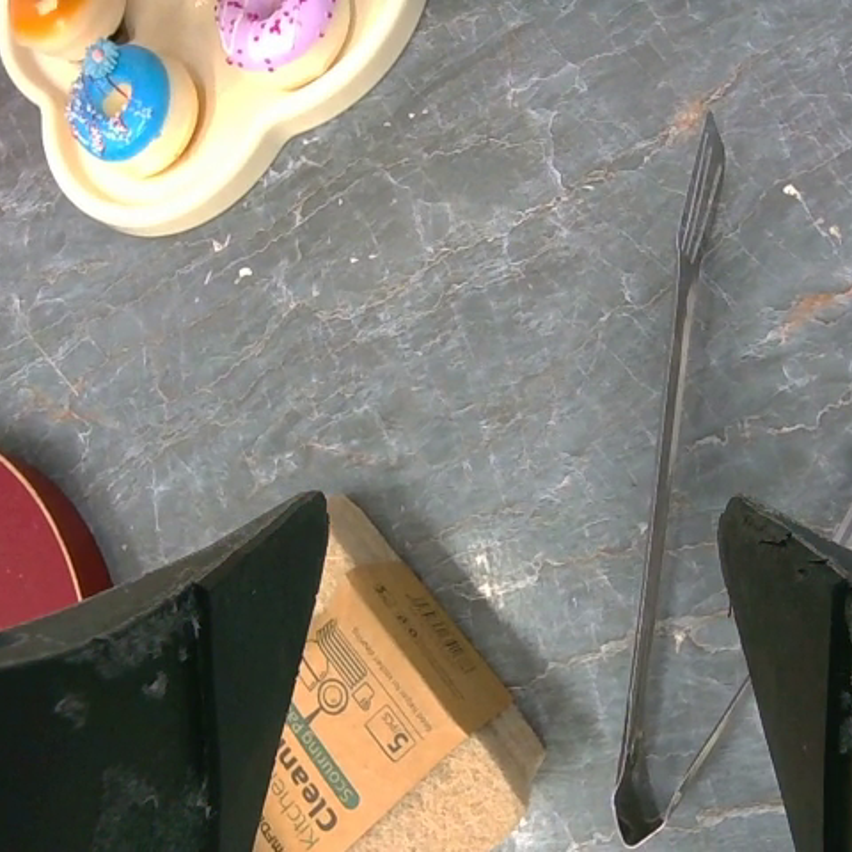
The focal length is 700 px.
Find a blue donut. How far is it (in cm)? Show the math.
Pixel: (112, 66)
Edges: (97, 157), (141, 49)
Size in pixels = √((141 - 97)² + (157 - 49)²) = 117 px
True size ≈ 6.0 cm
Depth = focal length · true size / size in pixels = 700 · 6.0 / 117 = 35.9 cm
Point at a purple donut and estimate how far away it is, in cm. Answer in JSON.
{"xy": [267, 34], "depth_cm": 33.2}
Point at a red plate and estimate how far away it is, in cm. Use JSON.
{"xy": [32, 560], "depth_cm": 37.3}
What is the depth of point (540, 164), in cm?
32.0
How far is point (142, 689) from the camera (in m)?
0.079
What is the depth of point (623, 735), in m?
0.274
